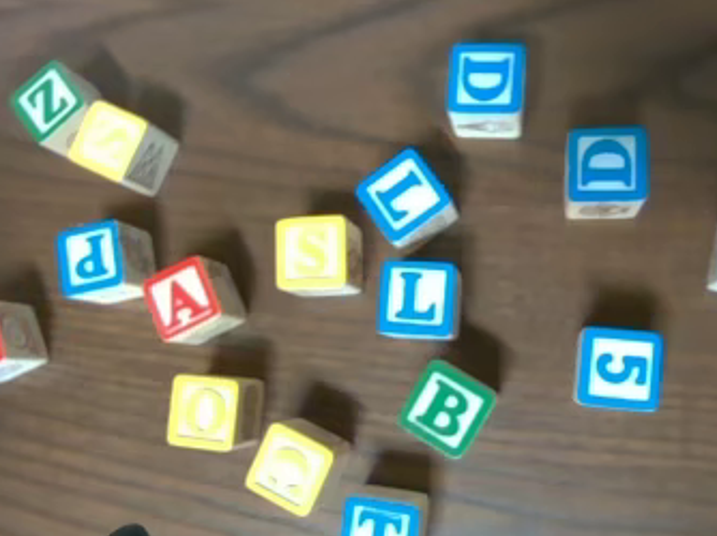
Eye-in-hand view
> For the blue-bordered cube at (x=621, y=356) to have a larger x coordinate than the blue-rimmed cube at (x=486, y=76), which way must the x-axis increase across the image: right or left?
Right
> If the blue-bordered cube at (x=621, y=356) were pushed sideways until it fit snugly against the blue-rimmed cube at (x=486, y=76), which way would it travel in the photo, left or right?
Left
